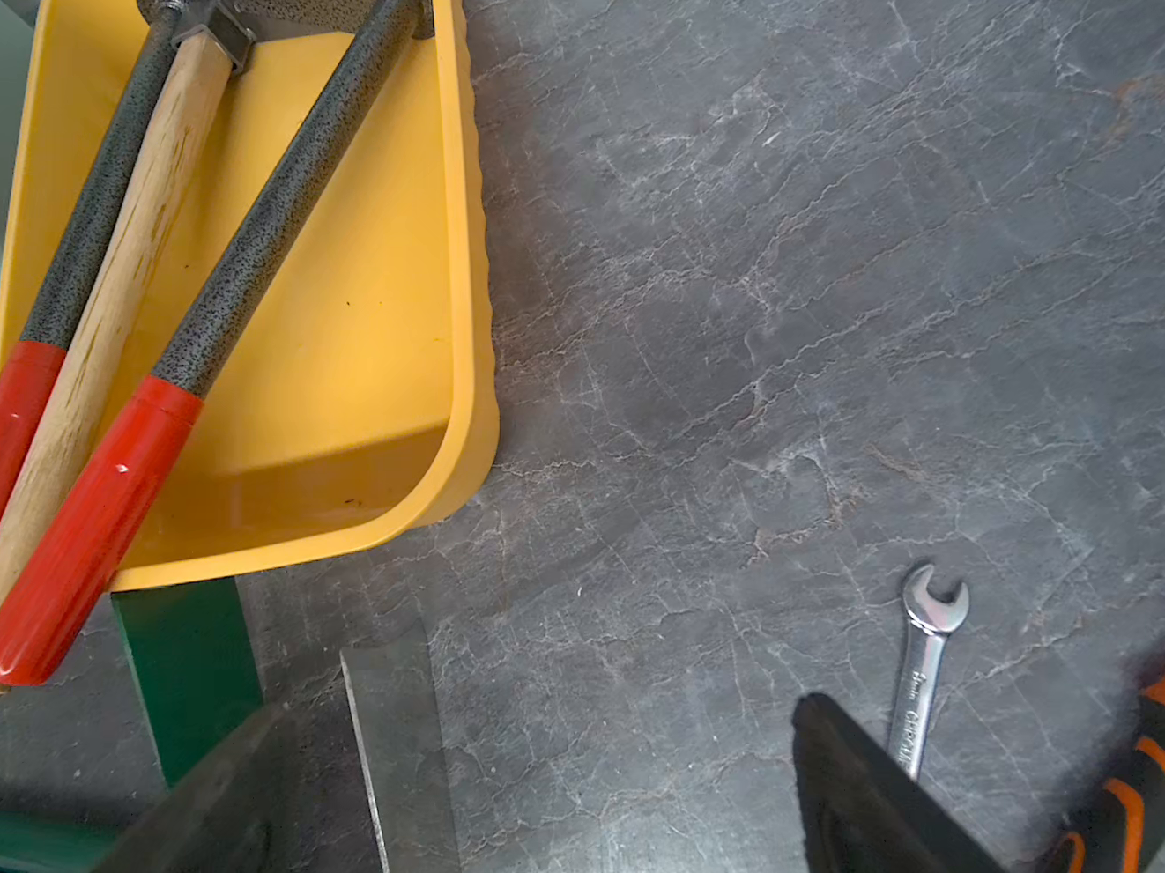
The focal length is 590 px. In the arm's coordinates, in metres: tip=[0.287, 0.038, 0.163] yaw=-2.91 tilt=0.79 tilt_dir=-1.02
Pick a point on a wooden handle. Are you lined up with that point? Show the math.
Wooden handle: pixel (191, 96)
Where the gripper would land if it went straight down: (657, 664)
Gap right in the picture ≈ -0.242 m
Gap up in the picture ≈ 0.278 m
Picture right, in the arm's axes = (cos(yaw), sin(yaw)) = (cos(-2.91), sin(-2.91)) = (-0.973, -0.230)
Picture up, in the arm's axes = (-sin(yaw), cos(yaw)) = (0.230, -0.973)
Move = gap right · picture right + gap up · picture up = -0.242 · (-0.973, -0.230) + 0.278 · (0.230, -0.973) = (0.299, -0.215) m
Goal = tip + move = (0.287, 0.038) + (0.299, -0.215) = (0.586, -0.177) m
Distance to move = √(0.299² + (-0.215)²) = 0.368 m
Lined up (within 0.02 m)? 0.368 ≥ 0.02, so no
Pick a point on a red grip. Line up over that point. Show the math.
Red grip: pixel (85, 543)
Where the gripper would land if it went straight down: (657, 664)
Gap right in the picture ≈ -0.192 m
Gap up in the picture ≈ 0.040 m
Picture right, in the arm's axes = (cos(yaw), sin(yaw)) = (cos(-2.91), sin(-2.91)) = (-0.973, -0.230)
Picture up, in the arm's axes = (-sin(yaw), cos(yaw)) = (0.230, -0.973)
Move = gap right · picture right + gap up · picture up = -0.192 · (-0.973, -0.230) + 0.040 · (0.230, -0.973) = (0.196, 0.005) m
Goal = tip + move = (0.287, 0.038) + (0.196, 0.005) = (0.483, 0.043) m
Distance to move = √(0.196² + 0.005²) = 0.196 m
Lined up before the move (within 0.02 m)? 0.196 ≥ 0.02, so no
